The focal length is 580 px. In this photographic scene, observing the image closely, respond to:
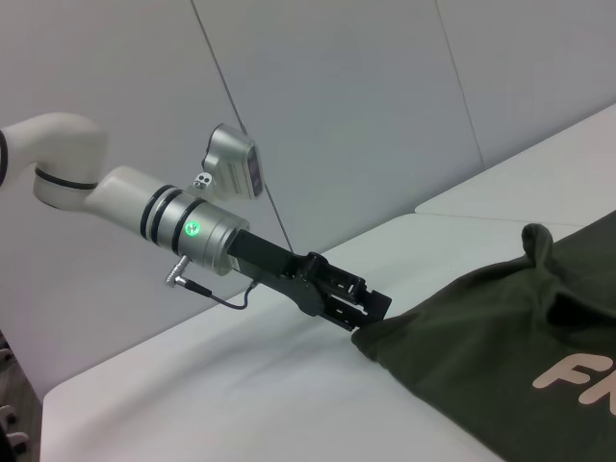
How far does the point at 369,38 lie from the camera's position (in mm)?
920

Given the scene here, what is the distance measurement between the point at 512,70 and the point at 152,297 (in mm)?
719

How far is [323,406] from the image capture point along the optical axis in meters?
0.47

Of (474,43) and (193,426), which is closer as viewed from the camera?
(193,426)

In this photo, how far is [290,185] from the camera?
890 mm

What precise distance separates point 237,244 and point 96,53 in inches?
15.66

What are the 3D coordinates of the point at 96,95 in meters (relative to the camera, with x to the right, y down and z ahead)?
(-0.284, -0.180, 0.772)

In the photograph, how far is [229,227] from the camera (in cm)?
53.8

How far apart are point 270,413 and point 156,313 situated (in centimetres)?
38.3

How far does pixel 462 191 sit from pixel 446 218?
0.13 meters

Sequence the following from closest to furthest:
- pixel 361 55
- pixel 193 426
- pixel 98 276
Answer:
pixel 193 426, pixel 98 276, pixel 361 55

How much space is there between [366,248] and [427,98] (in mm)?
299

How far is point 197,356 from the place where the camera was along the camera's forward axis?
691 millimetres

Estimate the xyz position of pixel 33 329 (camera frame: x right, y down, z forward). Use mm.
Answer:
(-362, 125, 762)

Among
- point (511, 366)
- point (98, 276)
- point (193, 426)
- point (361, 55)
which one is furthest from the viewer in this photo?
point (361, 55)

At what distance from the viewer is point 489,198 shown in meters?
0.85

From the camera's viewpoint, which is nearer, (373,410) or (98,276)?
(373,410)

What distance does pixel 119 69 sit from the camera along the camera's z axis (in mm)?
780

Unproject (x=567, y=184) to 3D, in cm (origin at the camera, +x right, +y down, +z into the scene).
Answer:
(33.8, -6.5, 78.3)

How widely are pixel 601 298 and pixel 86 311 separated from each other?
623mm

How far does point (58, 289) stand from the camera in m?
0.77

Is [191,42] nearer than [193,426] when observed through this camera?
No

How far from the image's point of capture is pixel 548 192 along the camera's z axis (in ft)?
2.55
